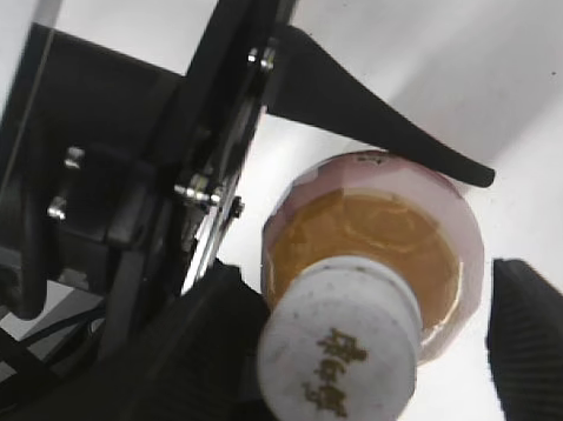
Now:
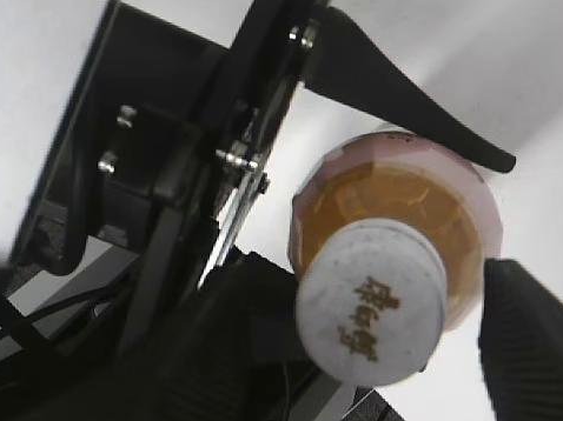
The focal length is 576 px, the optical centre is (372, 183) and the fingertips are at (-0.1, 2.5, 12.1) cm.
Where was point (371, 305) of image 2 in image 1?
[336, 358]
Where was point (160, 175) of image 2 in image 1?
[114, 219]
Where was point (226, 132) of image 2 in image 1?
[186, 164]
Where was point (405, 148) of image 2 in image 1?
[376, 171]
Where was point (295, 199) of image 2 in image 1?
[264, 228]
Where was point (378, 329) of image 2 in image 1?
[346, 384]
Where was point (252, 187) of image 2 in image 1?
[222, 215]
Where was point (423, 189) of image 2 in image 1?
[396, 216]
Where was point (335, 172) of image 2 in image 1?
[303, 200]
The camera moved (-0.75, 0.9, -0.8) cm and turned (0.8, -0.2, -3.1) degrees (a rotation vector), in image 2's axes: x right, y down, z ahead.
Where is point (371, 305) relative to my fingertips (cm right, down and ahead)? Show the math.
Match in image 1: (336, 358)
Lens distortion: small
With the camera's turn undone = (336, 358) rotated by (-0.8, 0.2, 3.1) degrees = (328, 365)
Disparity in y = 365 − 305 = 60 px
Pixels from centre = 365 − 183 = 182 px
Depth = (focal length × move down − pixels from centre × move ahead) / disparity = (576 × 0.9 − 182 × (-0.8)) / 60 = (518.4 − (-145.6)) / 60 = 664 / 60 = 11.1 cm
Right of the camera = (x − centre x) × depth / focal length = (371 − 372) × 11.1 / 576 = 0.0 cm
Down from the camera = (y − centre y) × depth / focal length = (305 − 183) × 11.1 / 576 = 2.4 cm
From the fingertips = (right, down, depth) − fingertips = (0.0, 2.4, 11.1) − (-0.1, 2.5, 12.1) = (0.1, -0.1, -1.0) cm
If I closed now, would that point be between the fingertips? yes
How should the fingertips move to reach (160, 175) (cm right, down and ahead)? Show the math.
Match in image 1: (114, 219)
Lens distortion: small
With the camera's turn undone = (114, 219) rotated by (-0.8, 0.2, 3.1) degrees = (114, 213)
Disparity in x = 114 − 160 = -46 px
Pixels from centre = 114 − 372 = -258 px
Depth = (focal length × move right − pixels from centre × move ahead) / disparity = (576 × (-0.75) − (-258) × (-0.8)) / (-46) = (-432 − 206.4) / (-46) = -638.4 / (-46) = 13.9 cm
Right of the camera = (x − centre x) × depth / focal length = (160 − 372) × 13.9 / 576 = -5.1 cm
Down from the camera = (y − centre y) × depth / focal length = (175 − 183) × 13.9 / 576 = -0.2 cm
From the fingertips = (right, down, depth) − fingertips = (-5.1, -0.2, 13.9) − (-0.1, 2.5, 12.1) = (-5.0, -2.7, 1.8) cm
If I closed now, would that point be between the fingertips? no
